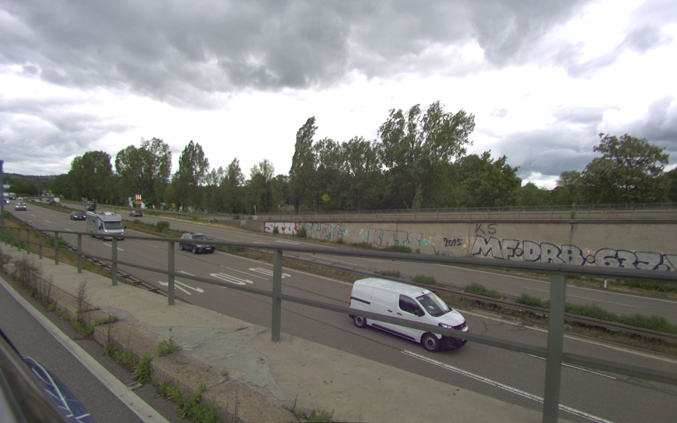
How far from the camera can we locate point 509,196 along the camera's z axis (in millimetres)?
40916

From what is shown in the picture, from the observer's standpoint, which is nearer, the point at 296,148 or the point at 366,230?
the point at 366,230

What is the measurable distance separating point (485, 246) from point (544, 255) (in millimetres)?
4815

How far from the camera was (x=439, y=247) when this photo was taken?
35.3 metres

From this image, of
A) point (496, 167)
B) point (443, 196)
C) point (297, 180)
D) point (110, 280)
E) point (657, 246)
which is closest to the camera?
point (110, 280)

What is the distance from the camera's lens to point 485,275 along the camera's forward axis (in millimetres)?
27825

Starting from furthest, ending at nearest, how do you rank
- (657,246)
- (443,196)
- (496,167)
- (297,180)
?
1. (297,180)
2. (443,196)
3. (496,167)
4. (657,246)

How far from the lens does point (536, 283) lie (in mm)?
25909

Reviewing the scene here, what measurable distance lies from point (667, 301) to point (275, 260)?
2677 centimetres

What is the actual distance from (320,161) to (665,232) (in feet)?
147

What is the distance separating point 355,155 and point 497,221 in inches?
868

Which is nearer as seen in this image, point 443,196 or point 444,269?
point 444,269

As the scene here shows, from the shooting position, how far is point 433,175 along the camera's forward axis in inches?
2046

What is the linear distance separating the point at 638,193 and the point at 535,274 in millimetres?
13490

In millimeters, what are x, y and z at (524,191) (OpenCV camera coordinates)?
(24672, -2368, 45335)

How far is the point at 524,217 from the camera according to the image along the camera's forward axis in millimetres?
36068

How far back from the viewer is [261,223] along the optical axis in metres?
55.2

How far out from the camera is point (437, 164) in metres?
47.0

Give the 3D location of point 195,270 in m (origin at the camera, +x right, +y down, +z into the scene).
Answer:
(-9.78, 4.19, 24.98)

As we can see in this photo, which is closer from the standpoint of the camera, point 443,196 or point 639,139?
point 639,139

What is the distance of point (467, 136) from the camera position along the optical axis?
52.6 metres

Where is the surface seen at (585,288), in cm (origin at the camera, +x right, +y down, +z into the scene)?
(1766, 531, 2459)

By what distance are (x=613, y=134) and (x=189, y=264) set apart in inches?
1651
